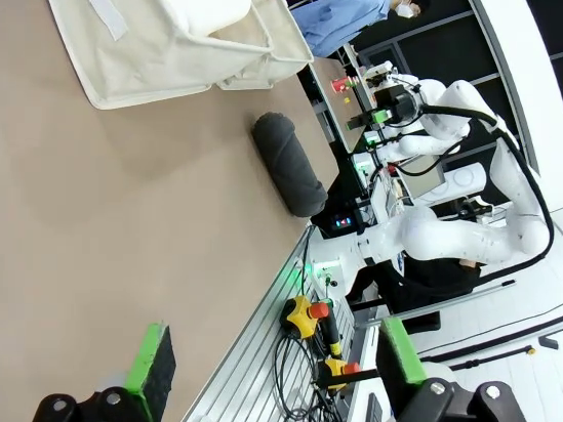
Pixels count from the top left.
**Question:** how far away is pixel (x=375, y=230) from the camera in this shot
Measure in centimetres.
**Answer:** ~105.7 centimetres

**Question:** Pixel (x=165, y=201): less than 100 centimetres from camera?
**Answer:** Yes

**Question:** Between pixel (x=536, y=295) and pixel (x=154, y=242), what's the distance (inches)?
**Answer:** ~134.0 inches

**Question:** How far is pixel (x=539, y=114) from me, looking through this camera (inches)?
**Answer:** ~131.7 inches

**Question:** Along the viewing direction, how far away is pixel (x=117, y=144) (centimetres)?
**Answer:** ~38.1 centimetres

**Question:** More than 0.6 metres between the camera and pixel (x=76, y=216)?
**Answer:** No

